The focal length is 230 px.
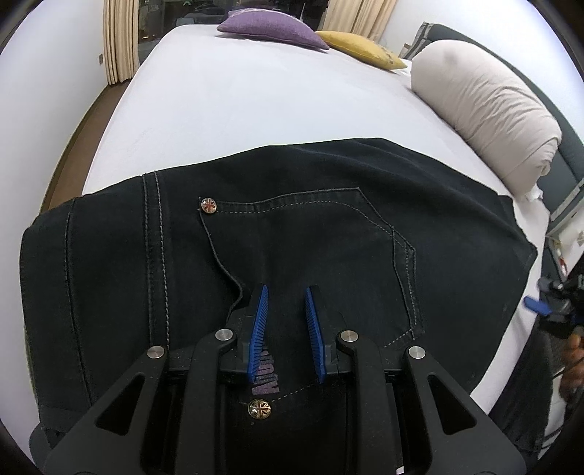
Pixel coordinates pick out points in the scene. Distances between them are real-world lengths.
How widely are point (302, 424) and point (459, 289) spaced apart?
0.514 ft

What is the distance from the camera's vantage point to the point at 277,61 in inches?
14.45

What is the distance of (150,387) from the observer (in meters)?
0.046

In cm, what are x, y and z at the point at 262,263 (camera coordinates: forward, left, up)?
(12.2, 1.5, -1.4)

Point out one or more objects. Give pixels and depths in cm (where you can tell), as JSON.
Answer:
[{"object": "rolled beige duvet", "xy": [485, 109]}, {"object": "purple cushion", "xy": [270, 29]}, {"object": "yellow cushion", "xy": [365, 48]}, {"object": "black pants", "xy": [292, 238], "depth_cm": 13.3}, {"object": "white bed", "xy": [237, 95], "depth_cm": 23.6}]

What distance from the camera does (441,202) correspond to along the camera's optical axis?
7.25 inches

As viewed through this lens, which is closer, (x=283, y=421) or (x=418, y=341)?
(x=283, y=421)

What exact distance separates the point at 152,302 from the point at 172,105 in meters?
0.224

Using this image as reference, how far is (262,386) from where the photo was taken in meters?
0.090

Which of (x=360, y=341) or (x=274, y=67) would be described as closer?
(x=360, y=341)

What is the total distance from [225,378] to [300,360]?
0.163 feet

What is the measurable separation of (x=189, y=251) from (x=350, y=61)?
32.00 inches

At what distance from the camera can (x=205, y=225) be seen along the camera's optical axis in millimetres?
122

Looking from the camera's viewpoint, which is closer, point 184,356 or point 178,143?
point 184,356

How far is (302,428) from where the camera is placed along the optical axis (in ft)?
0.264

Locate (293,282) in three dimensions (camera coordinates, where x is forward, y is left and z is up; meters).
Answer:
(0.121, -0.003, -0.024)

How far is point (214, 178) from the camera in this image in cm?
14.0

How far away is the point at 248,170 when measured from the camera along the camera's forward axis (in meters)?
0.149
